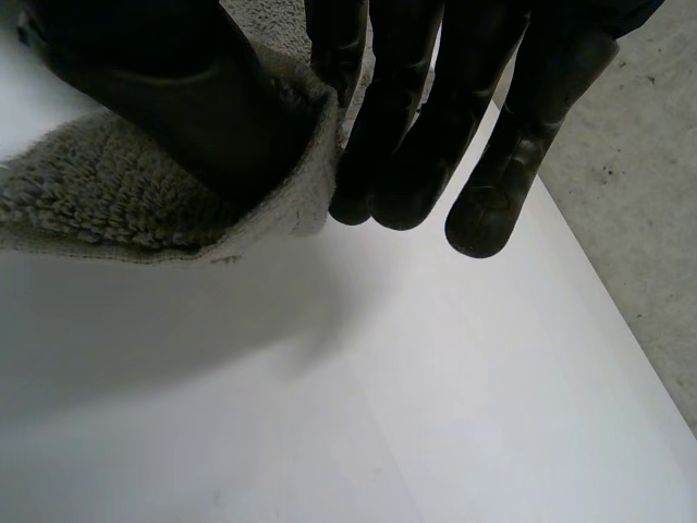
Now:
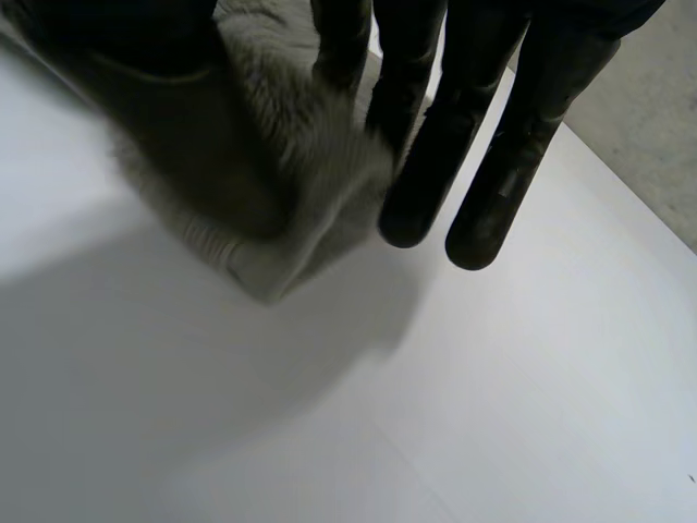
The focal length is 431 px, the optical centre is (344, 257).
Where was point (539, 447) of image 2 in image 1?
out of view
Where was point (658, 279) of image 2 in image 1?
[663, 461]
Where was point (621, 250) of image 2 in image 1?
[636, 424]
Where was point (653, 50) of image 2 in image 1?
[694, 242]
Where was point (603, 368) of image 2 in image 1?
out of view
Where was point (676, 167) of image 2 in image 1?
[692, 348]
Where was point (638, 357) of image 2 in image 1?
out of view
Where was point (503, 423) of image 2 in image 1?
out of view
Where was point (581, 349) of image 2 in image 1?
out of view
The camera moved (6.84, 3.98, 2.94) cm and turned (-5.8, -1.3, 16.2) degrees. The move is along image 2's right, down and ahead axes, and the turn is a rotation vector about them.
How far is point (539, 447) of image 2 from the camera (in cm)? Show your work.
Same point in image 1: out of view, so can't triangulate
Estimated depth ≈ 18.3 cm
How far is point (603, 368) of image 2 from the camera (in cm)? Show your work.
Same point in image 1: out of view, so can't triangulate
Estimated depth ≈ 23.3 cm
